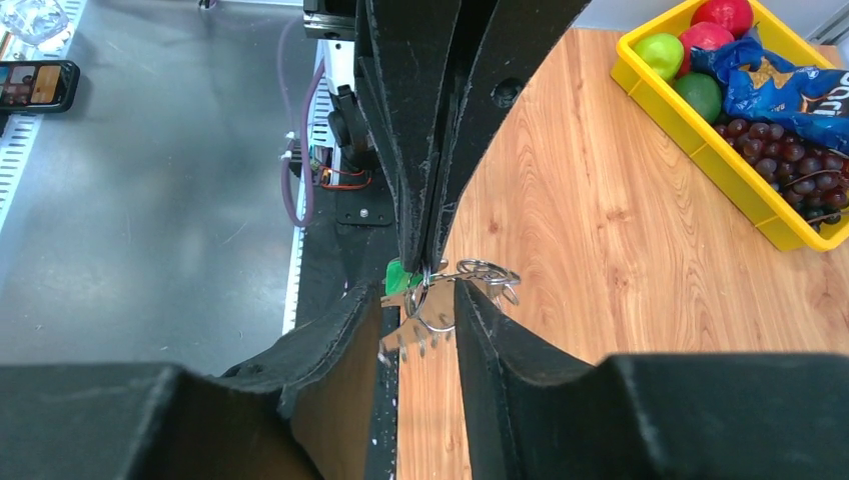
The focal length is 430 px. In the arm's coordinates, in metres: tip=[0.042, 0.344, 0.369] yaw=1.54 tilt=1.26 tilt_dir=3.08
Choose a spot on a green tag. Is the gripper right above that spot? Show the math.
Green tag: at (396, 275)
Going straight down, the gripper lands at: (400, 300)
Gap right in the picture: about -0.001 m
Gap up in the picture: about 0.011 m
Picture right, in the arm's axes = (cos(yaw), sin(yaw)) = (cos(1.54), sin(1.54)) = (0.031, 1.000)
Picture up, in the arm's axes = (-sin(yaw), cos(yaw)) = (-1.000, 0.031)
Move = gap right * picture right + gap up * picture up = -0.001 * (0.031, 1.000) + 0.011 * (-1.000, 0.031) = (-0.011, -0.001) m
Target = tip + move = (0.042, 0.344) + (-0.011, -0.001) = (0.031, 0.343) m
Length of the move = sqrt((-0.011)^2 + (-0.001)^2) = 0.011 m
Lined up (within 0.02 m)? 0.011 < 0.02, so yes
